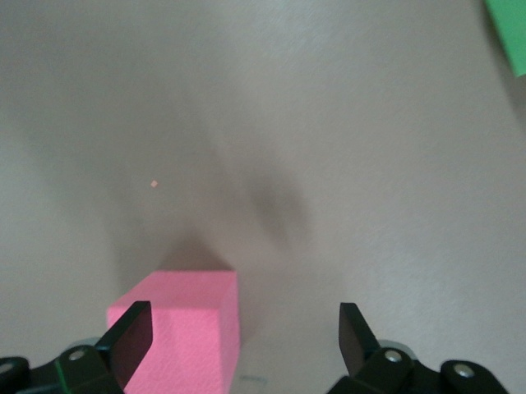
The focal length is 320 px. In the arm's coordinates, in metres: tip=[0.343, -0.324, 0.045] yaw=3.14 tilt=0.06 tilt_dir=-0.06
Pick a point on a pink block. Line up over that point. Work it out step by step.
Pink block: at (191, 359)
Where the gripper would land: (255, 283)
Error right in the picture ≈ -0.029 m
Error up in the picture ≈ -0.020 m
Picture right, in the arm's axes = (cos(yaw), sin(yaw)) = (cos(3.14), sin(3.14)) = (-1.000, 0.002)
Picture up, in the arm's axes = (-sin(yaw), cos(yaw)) = (-0.002, -1.000)
Move = error right × picture right + error up × picture up = -0.029 × (-1.000, 0.002) + (-0.020) × (-0.002, -1.000) = (0.029, 0.020) m
Target = tip + move = (0.343, -0.324) + (0.029, 0.020) = (0.372, -0.304) m
Distance to move = √(0.029² + 0.020²) = 0.035 m
Already lined up (within 0.02 m)? 0.035 ≥ 0.02, so no
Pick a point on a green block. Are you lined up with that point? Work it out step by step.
Green block: at (510, 20)
Where the gripper would land: (255, 283)
Error right in the picture ≈ 0.156 m
Error up in the picture ≈ 0.162 m
Picture right, in the arm's axes = (cos(yaw), sin(yaw)) = (cos(3.14), sin(3.14)) = (-1.000, 0.002)
Picture up, in the arm's axes = (-sin(yaw), cos(yaw)) = (-0.002, -1.000)
Move = error right × picture right + error up × picture up = 0.156 × (-1.000, 0.002) + 0.162 × (-0.002, -1.000) = (-0.156, -0.162) m
Target = tip + move = (0.343, -0.324) + (-0.156, -0.162) = (0.187, -0.486) m
Distance to move = √((-0.156)² + (-0.162)²) = 0.225 m
Lined up (within 0.02 m)? 0.225 ≥ 0.02, so no
